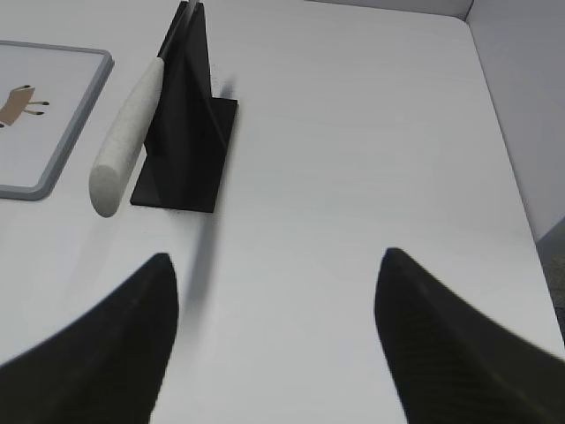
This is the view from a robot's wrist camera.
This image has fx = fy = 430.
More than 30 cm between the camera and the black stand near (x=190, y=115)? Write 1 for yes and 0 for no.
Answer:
1
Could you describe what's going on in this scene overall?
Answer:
A mostly bare white tabletop is seen from above, with two dark, blurry gripper fingers reaching in from the bottom edge. Toward the upper left, a black stand holds a long whitish rounded object leaning against it. At the left edge there is a pale panel with a grey border and a small tan item on it.
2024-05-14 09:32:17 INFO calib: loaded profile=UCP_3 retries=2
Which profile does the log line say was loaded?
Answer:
The log line says the loaded profile was UCP_3.
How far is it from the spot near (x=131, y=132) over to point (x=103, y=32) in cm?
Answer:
35.9
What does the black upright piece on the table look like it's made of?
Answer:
It looks like it's made of dark metal or plastic, though it's hard to be sure which.
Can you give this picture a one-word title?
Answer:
Tabletop
